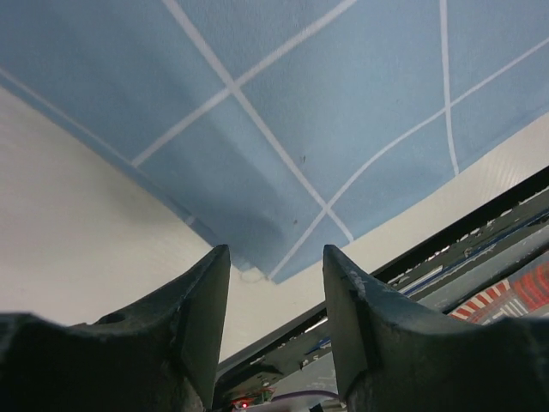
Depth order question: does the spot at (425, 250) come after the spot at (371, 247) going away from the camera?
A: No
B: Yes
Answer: B
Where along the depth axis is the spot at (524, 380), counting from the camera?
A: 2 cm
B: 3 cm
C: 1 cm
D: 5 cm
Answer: B
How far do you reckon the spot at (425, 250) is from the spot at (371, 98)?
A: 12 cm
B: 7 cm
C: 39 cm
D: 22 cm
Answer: D
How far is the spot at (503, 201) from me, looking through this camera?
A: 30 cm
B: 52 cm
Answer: A
